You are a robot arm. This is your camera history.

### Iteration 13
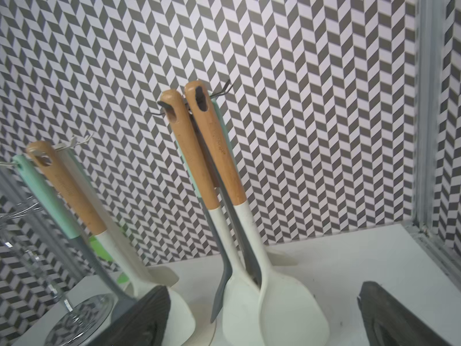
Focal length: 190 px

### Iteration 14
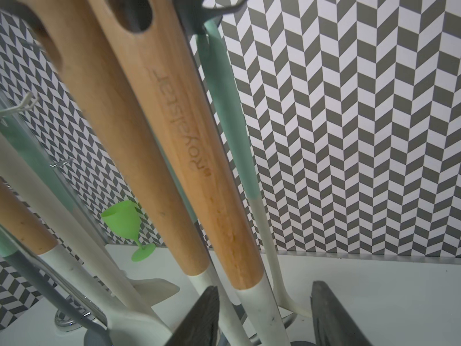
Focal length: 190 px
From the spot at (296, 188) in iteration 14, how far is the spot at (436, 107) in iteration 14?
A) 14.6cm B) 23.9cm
B
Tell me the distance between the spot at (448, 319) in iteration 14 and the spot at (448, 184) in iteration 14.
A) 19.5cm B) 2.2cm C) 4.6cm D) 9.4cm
A
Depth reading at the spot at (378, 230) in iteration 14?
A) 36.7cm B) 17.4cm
A
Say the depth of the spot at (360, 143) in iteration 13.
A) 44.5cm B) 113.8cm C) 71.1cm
A
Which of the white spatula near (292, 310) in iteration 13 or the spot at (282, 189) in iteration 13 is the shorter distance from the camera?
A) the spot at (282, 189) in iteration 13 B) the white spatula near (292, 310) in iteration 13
B
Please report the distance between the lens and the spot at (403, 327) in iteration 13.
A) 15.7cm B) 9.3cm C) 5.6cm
C
